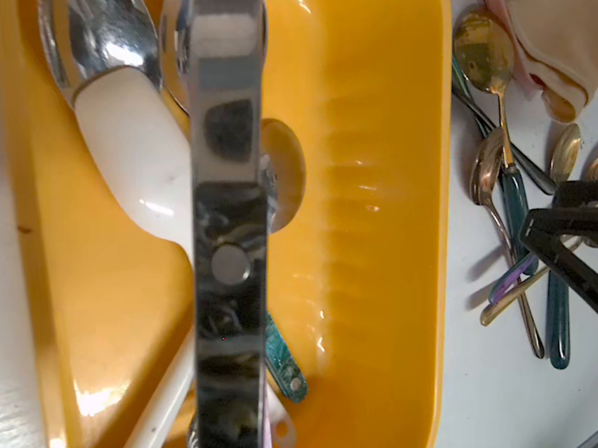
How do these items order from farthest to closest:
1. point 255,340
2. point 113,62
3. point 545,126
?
point 545,126 → point 113,62 → point 255,340

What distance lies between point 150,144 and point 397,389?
0.507ft

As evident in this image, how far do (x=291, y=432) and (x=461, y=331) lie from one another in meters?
0.161

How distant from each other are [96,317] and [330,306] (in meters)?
0.123

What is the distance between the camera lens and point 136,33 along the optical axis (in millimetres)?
161

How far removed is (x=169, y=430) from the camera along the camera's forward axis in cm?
19.3

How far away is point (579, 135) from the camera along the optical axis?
41.0 centimetres

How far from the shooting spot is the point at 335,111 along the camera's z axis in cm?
23.7

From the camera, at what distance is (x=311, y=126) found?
0.784 feet

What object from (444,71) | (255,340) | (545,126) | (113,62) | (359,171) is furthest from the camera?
(545,126)

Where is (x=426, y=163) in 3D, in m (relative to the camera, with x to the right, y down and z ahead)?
(0.051, -0.024, 0.208)

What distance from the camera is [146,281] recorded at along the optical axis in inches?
7.62

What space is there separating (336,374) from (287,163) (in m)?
0.111

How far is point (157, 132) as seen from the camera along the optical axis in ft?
0.559

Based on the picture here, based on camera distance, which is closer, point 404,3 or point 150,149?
point 150,149

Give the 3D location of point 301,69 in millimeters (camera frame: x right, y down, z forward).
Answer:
(0, -70, 232)

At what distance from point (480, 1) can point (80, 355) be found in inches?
11.76

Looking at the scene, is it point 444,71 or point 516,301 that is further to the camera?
point 516,301

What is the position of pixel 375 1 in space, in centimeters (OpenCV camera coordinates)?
(3.0, -8.7, 20.5)

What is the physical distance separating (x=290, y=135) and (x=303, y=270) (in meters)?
0.067

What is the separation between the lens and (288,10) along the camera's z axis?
222mm

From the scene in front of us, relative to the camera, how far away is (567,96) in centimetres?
33.8

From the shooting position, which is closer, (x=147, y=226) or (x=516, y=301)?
(x=147, y=226)
